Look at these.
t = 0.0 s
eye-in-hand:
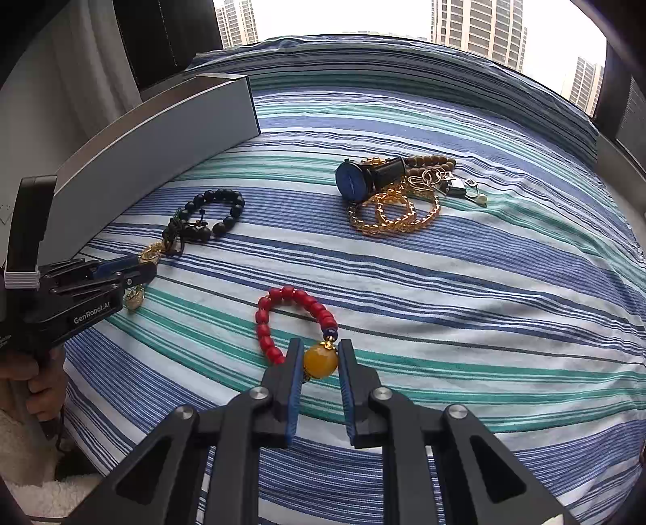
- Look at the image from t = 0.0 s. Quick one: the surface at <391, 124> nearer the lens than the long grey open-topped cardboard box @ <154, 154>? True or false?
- False
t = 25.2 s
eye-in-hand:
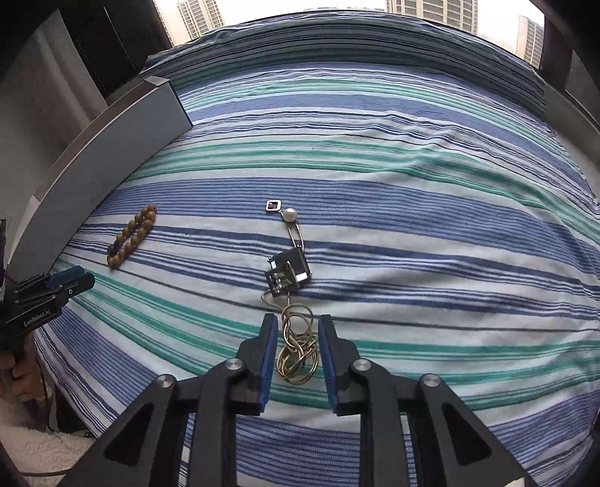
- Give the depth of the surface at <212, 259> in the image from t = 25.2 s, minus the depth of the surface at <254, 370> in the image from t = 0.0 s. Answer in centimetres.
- 3.5 cm
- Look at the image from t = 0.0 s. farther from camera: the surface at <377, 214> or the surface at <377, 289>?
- The surface at <377, 214>
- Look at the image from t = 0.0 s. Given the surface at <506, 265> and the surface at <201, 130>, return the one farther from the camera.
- The surface at <201, 130>
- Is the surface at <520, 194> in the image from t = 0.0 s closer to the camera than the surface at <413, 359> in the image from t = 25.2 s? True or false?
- False
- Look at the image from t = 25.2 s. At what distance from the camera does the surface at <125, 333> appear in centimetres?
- 16.3 cm
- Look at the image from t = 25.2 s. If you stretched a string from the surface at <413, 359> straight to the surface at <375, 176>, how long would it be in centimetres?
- 15.4 cm
